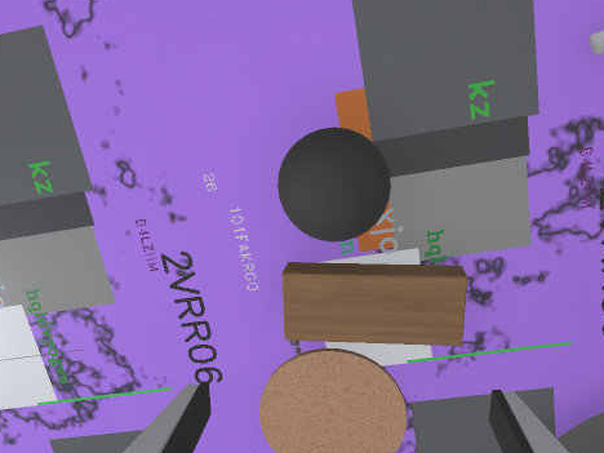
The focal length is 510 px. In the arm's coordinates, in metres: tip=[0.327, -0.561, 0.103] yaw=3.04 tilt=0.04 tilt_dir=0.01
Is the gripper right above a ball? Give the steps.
Ball: pixel (334, 185)
Spot straight below the gripper: (364, 234)
Error right in the picture ≈ -0.013 m
Error up in the picture ≈ 0.037 m
Picture right, in the arm's axes = (cos(yaw), sin(yaw)) = (cos(3.04), sin(3.04)) = (-0.995, 0.101)
Picture up, in the arm's axes = (-sin(yaw), cos(yaw)) = (-0.101, -0.995)
Move = error right · picture right + error up · picture up = -0.013 · (-0.995, 0.101) + 0.037 · (-0.101, -0.995) = (0.009, -0.038) m
Goal = tip + move = (0.327, -0.561) + (0.009, -0.038) = (0.336, -0.599) m
Distance to move = √(0.009² + (-0.038)²) = 0.039 m
Lined up (within 0.02 m)? 0.039 ≥ 0.02, so no
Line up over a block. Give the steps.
Block: pixel (374, 303)
Spot straight below the gripper: (364, 234)
Error right in the picture ≈ 0.007 m
Error up in the picture ≈ -0.033 m
Picture right, in the arm's axes = (cos(yaw), sin(yaw)) = (cos(3.04), sin(3.04)) = (-0.995, 0.101)
Picture up, in the arm's axes = (-sin(yaw), cos(yaw)) = (-0.101, -0.995)
Move = error right · picture right + error up · picture up = 0.007 · (-0.995, 0.101) + (-0.033) · (-0.101, -0.995) = (-0.004, 0.034) m
Goal = tip + move = (0.327, -0.561) + (-0.004, 0.034) = (0.323, -0.527) m
Distance to move = √((-0.004)² + 0.034²) = 0.034 m
Lined up already (within 0.02 m)? 0.034 ≥ 0.02, so no
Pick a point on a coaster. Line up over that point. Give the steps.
Coaster: pixel (333, 413)
Spot straight below the gripper: (364, 234)
Error right in the picture ≈ -0.016 m
Error up in the picture ≈ -0.116 m
Picture right, in the arm's axes = (cos(yaw), sin(yaw)) = (cos(3.04), sin(3.04)) = (-0.995, 0.101)
Picture up, in the arm's axes = (-sin(yaw), cos(yaw)) = (-0.101, -0.995)
Move = error right · picture right + error up · picture up = -0.016 · (-0.995, 0.101) + (-0.116) · (-0.101, -0.995) = (0.028, 0.114) m
Goal = tip + move = (0.327, -0.561) + (0.028, 0.114) = (0.355, -0.447) m
Distance to move = √(0.028² + 0.114²) = 0.117 m
Lined up already (within 0.02 m)? 0.117 ≥ 0.02, so no
